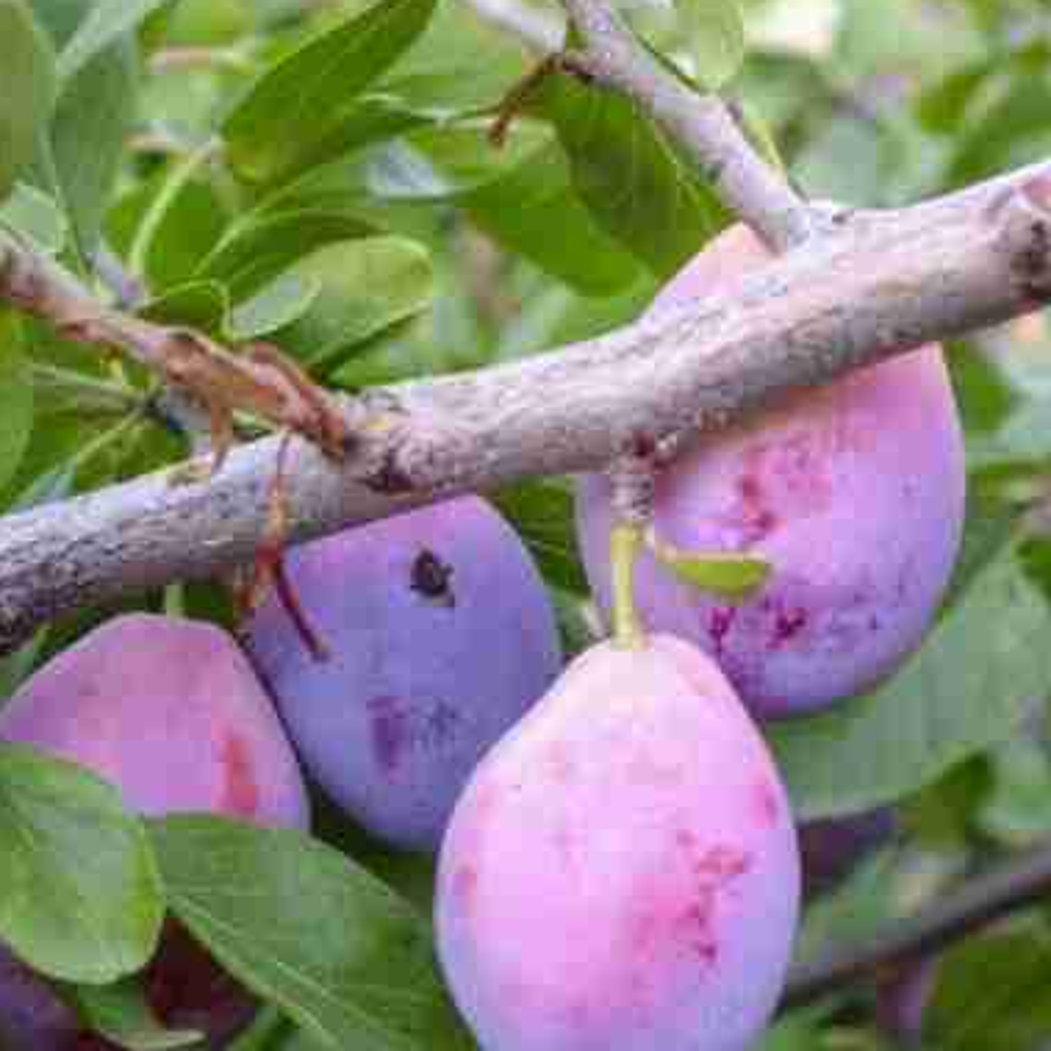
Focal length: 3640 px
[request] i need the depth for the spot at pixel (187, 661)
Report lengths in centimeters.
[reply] 43.9 centimeters
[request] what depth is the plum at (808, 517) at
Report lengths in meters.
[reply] 0.401 meters
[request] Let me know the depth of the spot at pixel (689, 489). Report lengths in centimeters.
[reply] 40.6 centimeters
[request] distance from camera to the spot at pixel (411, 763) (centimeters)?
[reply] 44.7 centimeters
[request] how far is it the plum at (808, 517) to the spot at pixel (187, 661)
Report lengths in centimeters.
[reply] 8.0 centimeters
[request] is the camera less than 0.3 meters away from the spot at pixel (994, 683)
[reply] no
